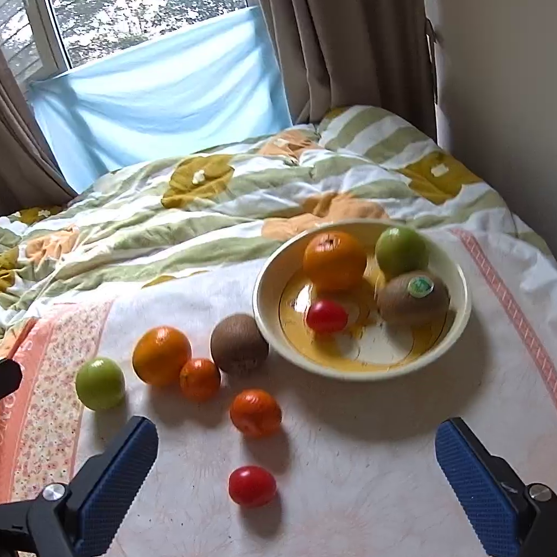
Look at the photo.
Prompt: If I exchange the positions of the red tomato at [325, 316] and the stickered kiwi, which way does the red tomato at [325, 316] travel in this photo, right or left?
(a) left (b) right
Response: (b)

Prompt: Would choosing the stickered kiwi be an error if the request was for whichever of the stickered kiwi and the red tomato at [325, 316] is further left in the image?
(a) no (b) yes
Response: (b)

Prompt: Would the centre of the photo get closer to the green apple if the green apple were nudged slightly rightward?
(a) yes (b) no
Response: (b)

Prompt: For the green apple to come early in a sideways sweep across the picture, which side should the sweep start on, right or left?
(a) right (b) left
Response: (a)

